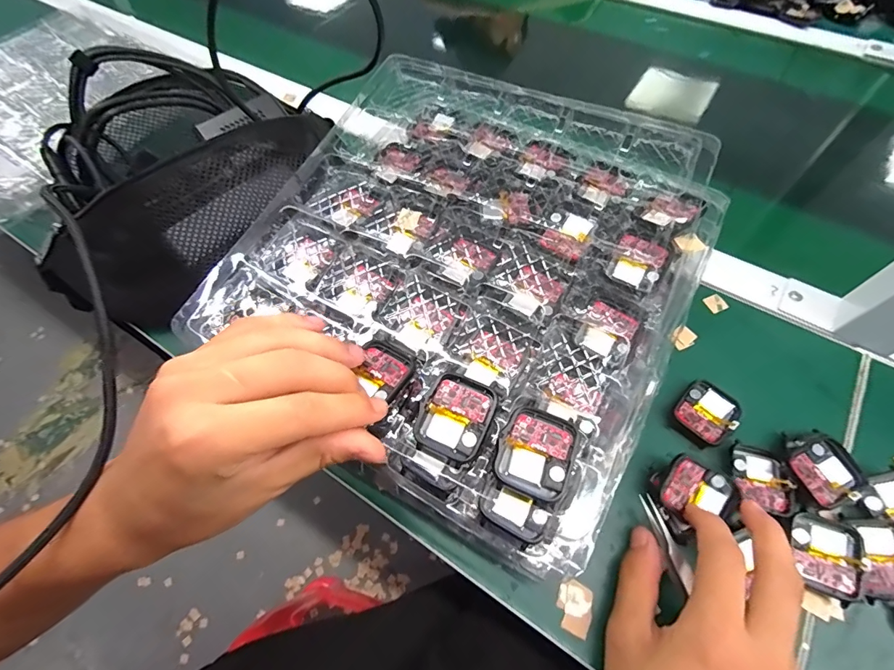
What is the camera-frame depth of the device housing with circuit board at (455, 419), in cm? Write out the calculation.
Edges: (474, 383), (438, 455)
Real span across the line of sight ~ 4.4 cm
Span in pixels = sqrt((474 - 438)**2 + (455 - 383)**2) = 80 px
Focal length ~ 420 px
Distance from the camera = focal length * real span / span in pixels = 420 * 4.4 / 80 = 23.1 cm
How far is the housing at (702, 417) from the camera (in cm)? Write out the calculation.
Edges: (681, 395), (733, 433)
Real span across the line of sight ~ 4.7 cm
Span in pixels = sqrt((733 - 681)**2 + (433 - 395)**2) = 64 px
Distance from the camera = focal length * real span / span in pixels = 420 * 4.7 / 64 = 30.8 cm
